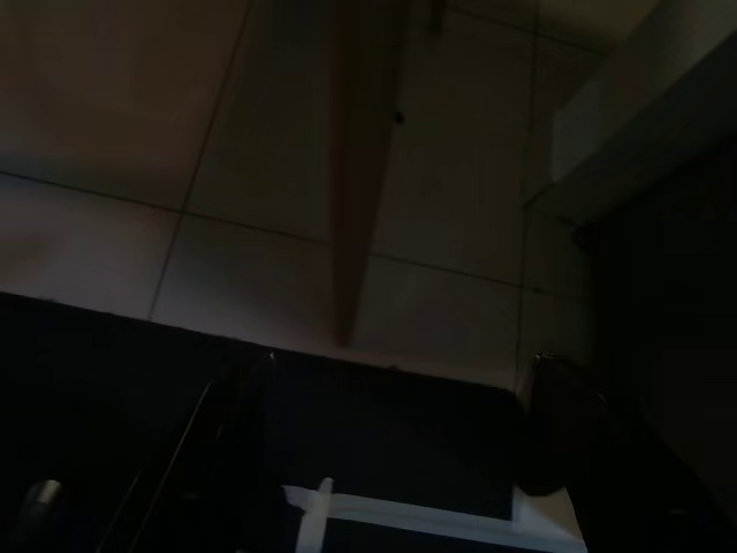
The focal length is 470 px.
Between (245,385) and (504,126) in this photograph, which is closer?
(245,385)

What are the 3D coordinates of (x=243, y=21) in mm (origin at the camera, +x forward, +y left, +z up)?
(799, 214, 424)

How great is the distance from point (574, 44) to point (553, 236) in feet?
1.13

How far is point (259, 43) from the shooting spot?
79.1cm

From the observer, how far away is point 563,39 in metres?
0.82

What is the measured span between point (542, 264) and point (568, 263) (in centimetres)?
4.5

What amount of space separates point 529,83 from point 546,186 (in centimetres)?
19.7

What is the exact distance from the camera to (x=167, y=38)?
2.531 ft

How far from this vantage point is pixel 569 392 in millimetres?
94

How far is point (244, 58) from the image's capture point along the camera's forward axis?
77.7cm

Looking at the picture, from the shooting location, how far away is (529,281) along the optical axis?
75.9 centimetres

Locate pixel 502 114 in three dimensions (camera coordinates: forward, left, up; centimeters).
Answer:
(79.9, -22.9, 26.4)

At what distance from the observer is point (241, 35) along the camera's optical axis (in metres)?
0.79

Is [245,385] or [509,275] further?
[509,275]

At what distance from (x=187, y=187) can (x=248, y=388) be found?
656 millimetres

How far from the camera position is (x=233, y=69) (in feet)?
2.52

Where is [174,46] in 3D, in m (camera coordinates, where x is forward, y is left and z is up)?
(0.768, 0.319, 0.366)

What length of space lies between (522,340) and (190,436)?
2.323 ft

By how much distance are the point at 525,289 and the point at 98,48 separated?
0.79m

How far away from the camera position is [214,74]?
0.76 m
